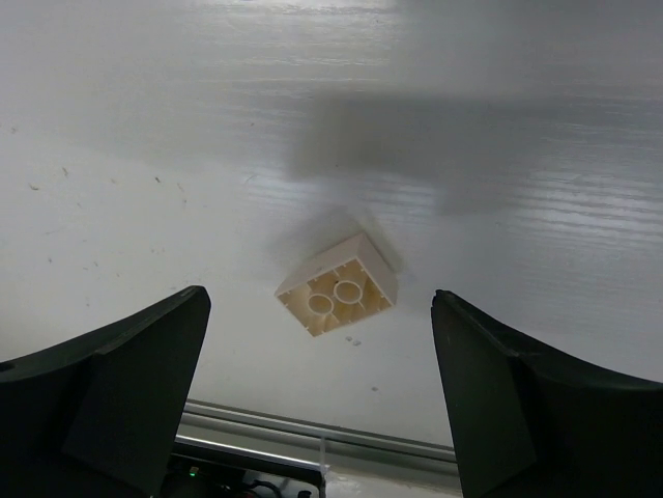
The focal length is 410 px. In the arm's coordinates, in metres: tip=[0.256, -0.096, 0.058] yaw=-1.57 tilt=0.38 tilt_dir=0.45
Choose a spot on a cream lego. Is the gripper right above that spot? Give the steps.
Cream lego: at (337, 285)
Going straight down, the gripper lands at: (334, 244)
Offset right in the picture ≈ 0.004 m
Offset up in the picture ≈ -0.014 m
Picture right, in the arm's axes = (cos(yaw), sin(yaw)) = (cos(-1.57), sin(-1.57)) = (0.001, -1.000)
Picture up, in the arm's axes = (-sin(yaw), cos(yaw)) = (1.000, 0.001)
Move = offset right × picture right + offset up × picture up = 0.004 × (0.001, -1.000) + (-0.014) × (1.000, 0.001) = (-0.014, -0.004) m
Target = tip + move = (0.256, -0.096) + (-0.014, -0.004) = (0.242, -0.100) m
Distance to move = √((-0.014)² + (-0.004)²) = 0.015 m
Lined up (within 0.02 m)? 0.015 < 0.02, so yes
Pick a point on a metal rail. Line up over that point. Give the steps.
Metal rail: at (311, 436)
Going straight down, the gripper lands at: (334, 244)
Offset right in the picture ≈ -0.018 m
Offset up in the picture ≈ -0.169 m
Picture right, in the arm's axes = (cos(yaw), sin(yaw)) = (cos(-1.57), sin(-1.57)) = (0.001, -1.000)
Picture up, in the arm's axes = (-sin(yaw), cos(yaw)) = (1.000, 0.001)
Move = offset right × picture right + offset up × picture up = -0.018 × (0.001, -1.000) + (-0.169) × (1.000, 0.001) = (-0.169, 0.018) m
Target = tip + move = (0.256, -0.096) + (-0.169, 0.018) = (0.087, -0.078) m
Distance to move = √((-0.169)² + 0.018²) = 0.170 m
Lined up already (within 0.02 m)? 0.170 ≥ 0.02, so no
